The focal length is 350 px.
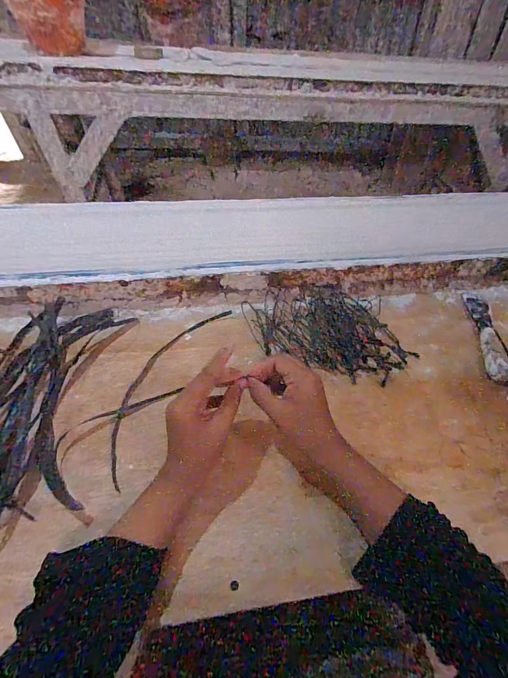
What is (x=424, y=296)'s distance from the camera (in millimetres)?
579

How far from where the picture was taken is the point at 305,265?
525mm

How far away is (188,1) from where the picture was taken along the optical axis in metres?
1.658

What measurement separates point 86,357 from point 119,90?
1109 millimetres

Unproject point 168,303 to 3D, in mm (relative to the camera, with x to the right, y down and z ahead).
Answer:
(-131, -61, 552)

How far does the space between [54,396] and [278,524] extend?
0.311m

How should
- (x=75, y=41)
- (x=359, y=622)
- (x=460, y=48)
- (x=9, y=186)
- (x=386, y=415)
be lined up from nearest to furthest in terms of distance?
(x=359, y=622)
(x=386, y=415)
(x=75, y=41)
(x=460, y=48)
(x=9, y=186)

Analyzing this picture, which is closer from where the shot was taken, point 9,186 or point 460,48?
point 460,48

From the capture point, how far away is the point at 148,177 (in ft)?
7.436

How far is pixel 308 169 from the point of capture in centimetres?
234.3

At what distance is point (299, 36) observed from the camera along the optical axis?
1.833 metres

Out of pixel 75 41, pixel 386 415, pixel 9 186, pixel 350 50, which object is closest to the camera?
pixel 386 415

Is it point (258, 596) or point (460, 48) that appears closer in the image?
point (258, 596)

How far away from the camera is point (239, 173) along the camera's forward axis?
2.336 meters

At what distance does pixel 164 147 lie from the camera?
2195 mm

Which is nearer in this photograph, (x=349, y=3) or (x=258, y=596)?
(x=258, y=596)

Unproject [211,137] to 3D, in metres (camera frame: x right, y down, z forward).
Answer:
(-0.270, -1.343, 2.211)

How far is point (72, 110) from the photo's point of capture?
1160 millimetres

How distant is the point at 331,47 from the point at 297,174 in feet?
2.410

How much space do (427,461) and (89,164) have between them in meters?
1.472

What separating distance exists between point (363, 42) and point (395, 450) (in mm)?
2448

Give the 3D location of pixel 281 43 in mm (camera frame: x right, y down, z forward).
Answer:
(163, -1700, 1851)

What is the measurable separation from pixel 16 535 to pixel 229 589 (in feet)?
0.706
